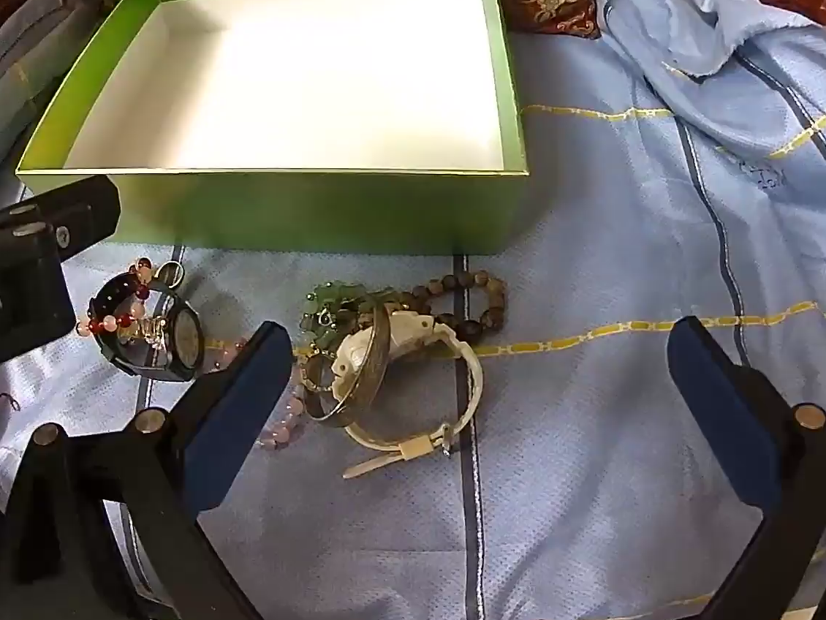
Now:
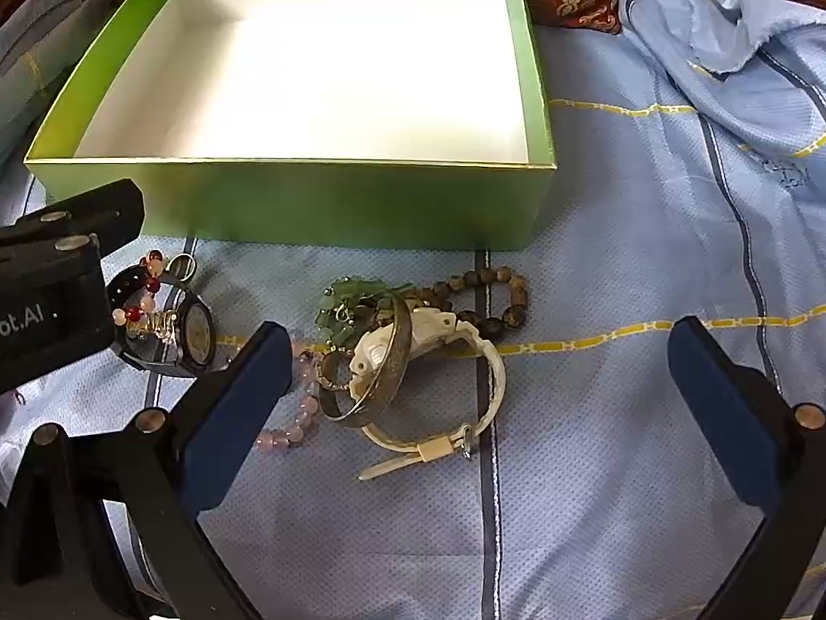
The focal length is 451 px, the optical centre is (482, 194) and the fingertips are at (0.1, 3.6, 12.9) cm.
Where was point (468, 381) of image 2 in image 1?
[447, 382]
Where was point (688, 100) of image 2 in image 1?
[664, 104]
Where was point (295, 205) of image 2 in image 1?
[278, 213]
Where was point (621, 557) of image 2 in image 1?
[603, 552]
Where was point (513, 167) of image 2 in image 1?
[487, 174]
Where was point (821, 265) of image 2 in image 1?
[800, 264]
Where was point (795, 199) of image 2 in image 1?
[773, 199]
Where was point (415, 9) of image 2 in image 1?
[395, 17]
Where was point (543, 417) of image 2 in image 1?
[521, 415]
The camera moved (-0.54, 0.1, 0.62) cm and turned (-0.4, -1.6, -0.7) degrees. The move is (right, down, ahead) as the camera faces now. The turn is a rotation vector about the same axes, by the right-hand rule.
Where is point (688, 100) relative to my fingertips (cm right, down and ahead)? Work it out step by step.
Same point in image 1: (664, 104)
Lens distortion: too large to triangulate
Depth by eye ≈ 30.1 cm
Right of the camera ≈ 15.1 cm
Down from the camera ≈ -6.9 cm
From the fingertips = (right, down, depth) − fingertips = (15.1, -6.9, 30.1) − (0.1, 3.6, 12.9) = (15.0, -10.5, 17.2) cm
Between the fingers? no
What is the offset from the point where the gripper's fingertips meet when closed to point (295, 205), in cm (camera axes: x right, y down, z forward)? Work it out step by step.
Same point in image 1: (278, 213)
Lens distortion: small
Corrected for the turn = (278, 213) rotated by (0.4, 1.6, 0.7) degrees = (293, 207)
Disparity in x = 293 − 295 = -2 px, too small to triangulate
Depth by eye ≈ 18.8 cm
Right of the camera ≈ -8.3 cm
Down from the camera ≈ 0.5 cm
From the fingertips = (right, down, depth) − fingertips = (-8.3, 0.5, 18.8) − (0.1, 3.6, 12.9) = (-8.4, -3.1, 5.9) cm
Between the fingers? no
